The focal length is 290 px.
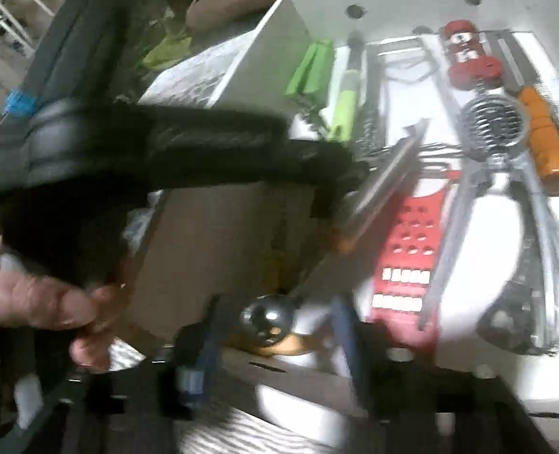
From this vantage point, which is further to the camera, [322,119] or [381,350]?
[322,119]

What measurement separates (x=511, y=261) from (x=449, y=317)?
56 mm

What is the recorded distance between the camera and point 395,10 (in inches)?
9.72

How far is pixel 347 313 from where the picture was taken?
0.11m

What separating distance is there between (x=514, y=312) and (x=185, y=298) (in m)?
0.20

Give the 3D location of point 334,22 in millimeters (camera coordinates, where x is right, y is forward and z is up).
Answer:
(67, 290, 249)

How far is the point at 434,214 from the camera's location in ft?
0.57

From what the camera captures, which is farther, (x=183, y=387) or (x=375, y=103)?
(x=375, y=103)

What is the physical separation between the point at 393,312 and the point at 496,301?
0.07m

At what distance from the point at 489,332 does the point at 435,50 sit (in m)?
0.28

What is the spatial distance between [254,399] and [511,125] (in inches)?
7.98

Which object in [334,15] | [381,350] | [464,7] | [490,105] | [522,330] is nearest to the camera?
[381,350]

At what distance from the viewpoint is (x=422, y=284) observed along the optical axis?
6.27 inches

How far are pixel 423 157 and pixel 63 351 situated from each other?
25.3 cm

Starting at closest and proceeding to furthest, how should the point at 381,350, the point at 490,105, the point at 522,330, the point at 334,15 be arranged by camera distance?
the point at 381,350, the point at 522,330, the point at 490,105, the point at 334,15

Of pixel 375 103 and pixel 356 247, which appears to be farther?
pixel 375 103

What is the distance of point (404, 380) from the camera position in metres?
0.07

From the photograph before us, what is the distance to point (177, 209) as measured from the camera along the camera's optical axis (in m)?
0.17

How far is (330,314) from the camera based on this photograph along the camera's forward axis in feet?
0.62

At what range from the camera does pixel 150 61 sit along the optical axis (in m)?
1.21

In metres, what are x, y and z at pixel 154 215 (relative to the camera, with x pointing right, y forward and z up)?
(-0.074, 0.162, 0.006)

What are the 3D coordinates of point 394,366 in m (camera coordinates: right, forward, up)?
(0.034, 0.075, -0.042)

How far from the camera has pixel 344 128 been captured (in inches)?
9.36
